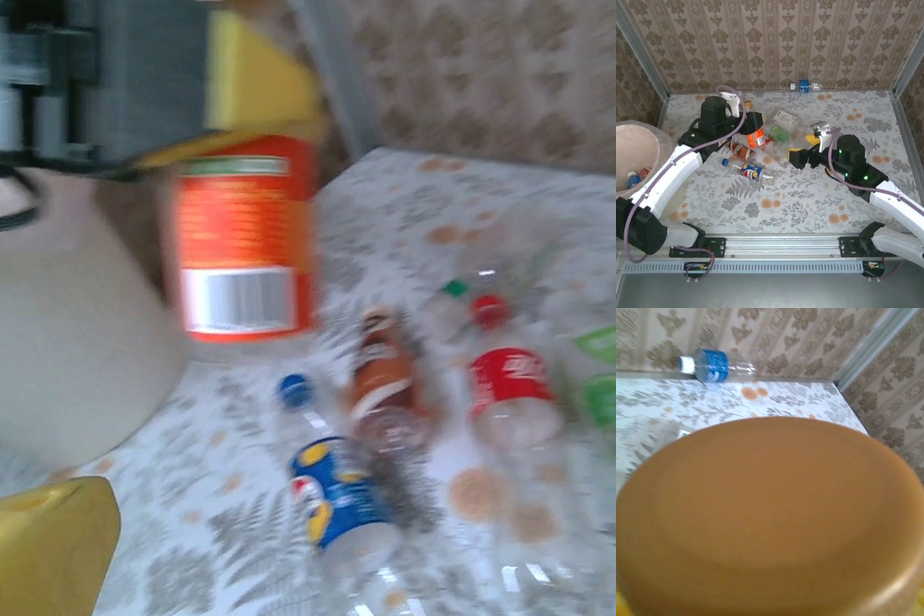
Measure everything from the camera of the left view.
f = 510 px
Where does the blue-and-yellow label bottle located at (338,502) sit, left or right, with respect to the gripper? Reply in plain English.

To grasp the blue-and-yellow label bottle located at (338,502), the jaws have to slide left.

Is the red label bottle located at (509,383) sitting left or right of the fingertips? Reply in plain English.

With the gripper as reference, the red label bottle located at (509,383) sits to the right.

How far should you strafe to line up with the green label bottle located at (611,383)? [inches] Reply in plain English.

The TCP must translate sideways to align with the green label bottle located at (611,383), by 6.3 in to the right.

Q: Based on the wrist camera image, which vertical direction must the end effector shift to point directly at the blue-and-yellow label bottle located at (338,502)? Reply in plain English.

For the fingers to point right at the blue-and-yellow label bottle located at (338,502), the wrist-cam view says move down.

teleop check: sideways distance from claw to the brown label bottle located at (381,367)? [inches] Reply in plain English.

The lateral offset of the brown label bottle located at (381,367) from the gripper fingertips is 0.7 in to the right.

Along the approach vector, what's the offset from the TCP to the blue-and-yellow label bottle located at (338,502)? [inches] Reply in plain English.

Projected onto the approach axis, the distance from the fingertips to the blue-and-yellow label bottle located at (338,502) comes to 6.7 in.

